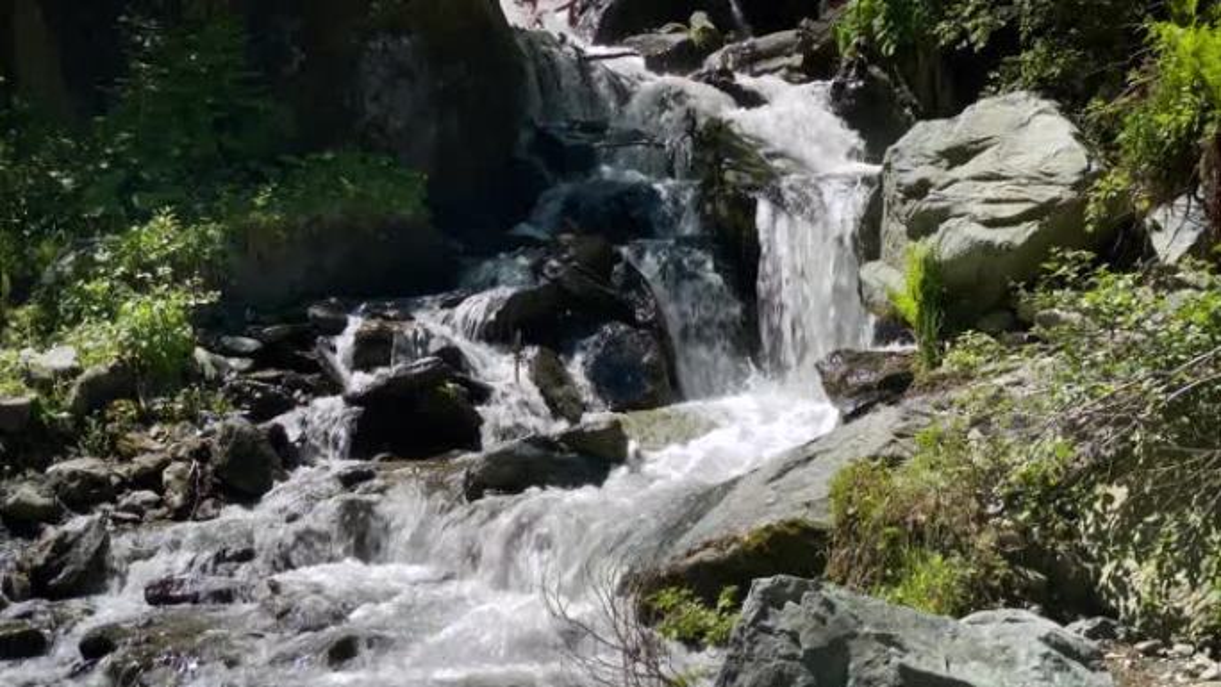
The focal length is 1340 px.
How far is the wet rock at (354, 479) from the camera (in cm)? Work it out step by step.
Endpoints: (339, 483), (375, 471)
True size ≈ 30.4 cm
Size in pixels = sqrt((375 - 339)^2 + (483 - 471)^2) = 38 px
Distance from the camera = focal length * true size / size in pixels = 1340 * 30.4 / 38 = 1072.0 cm
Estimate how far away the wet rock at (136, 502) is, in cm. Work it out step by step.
Endpoints: (116, 504), (161, 500)
True size ≈ 35.9 cm
Size in pixels = sqrt((161 - 116)^2 + (504 - 500)^2) = 45 px
Distance from the camera = focal length * true size / size in pixels = 1340 * 35.9 / 45 = 1069.0 cm
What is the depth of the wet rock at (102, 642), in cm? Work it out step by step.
Endpoints: (80, 654), (124, 629)
True size ≈ 31.2 cm
Size in pixels = sqrt((124 - 80)^2 + (654 - 629)^2) = 51 px
Distance from the camera = focal length * true size / size in pixels = 1340 * 31.2 / 51 = 819.8 cm
